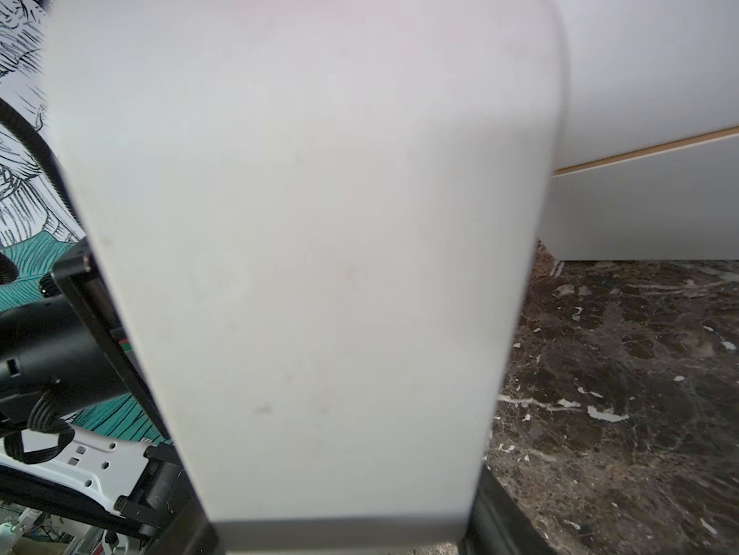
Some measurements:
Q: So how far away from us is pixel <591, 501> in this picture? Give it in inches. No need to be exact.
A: 8 inches
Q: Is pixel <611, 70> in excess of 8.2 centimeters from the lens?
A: Yes
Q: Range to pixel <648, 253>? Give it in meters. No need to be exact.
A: 0.24 meters
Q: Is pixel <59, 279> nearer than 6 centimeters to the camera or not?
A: No
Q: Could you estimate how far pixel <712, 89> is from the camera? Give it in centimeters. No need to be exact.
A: 15 centimeters
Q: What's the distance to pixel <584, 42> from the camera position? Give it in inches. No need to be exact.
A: 6 inches
